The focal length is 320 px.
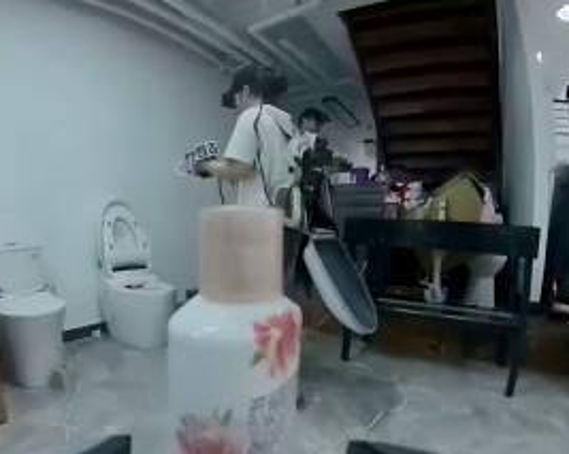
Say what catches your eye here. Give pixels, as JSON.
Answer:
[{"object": "white-and-pink flowered bottle", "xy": [231, 427]}]

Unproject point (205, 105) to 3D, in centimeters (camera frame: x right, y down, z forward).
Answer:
(-70.9, -114.6, 292.9)

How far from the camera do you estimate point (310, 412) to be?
3.992 feet

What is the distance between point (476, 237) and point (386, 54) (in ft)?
6.97

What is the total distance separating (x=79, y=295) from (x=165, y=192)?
105.6 centimetres

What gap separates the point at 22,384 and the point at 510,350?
2.76m

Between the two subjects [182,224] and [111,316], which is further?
[182,224]

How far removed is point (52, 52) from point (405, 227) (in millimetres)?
2381

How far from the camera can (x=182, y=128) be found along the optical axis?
2.69m

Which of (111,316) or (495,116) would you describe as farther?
(495,116)

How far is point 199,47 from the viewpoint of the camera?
2635 millimetres

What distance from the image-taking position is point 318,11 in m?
2.40

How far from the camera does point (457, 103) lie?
294.2 cm

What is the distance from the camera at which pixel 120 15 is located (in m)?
2.15

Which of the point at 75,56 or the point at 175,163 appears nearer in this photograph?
the point at 75,56

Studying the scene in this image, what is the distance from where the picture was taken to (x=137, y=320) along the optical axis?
1799 millimetres

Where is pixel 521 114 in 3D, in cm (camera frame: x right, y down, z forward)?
(176.1, -89.3, 217.5)

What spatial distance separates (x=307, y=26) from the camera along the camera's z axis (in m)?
2.69
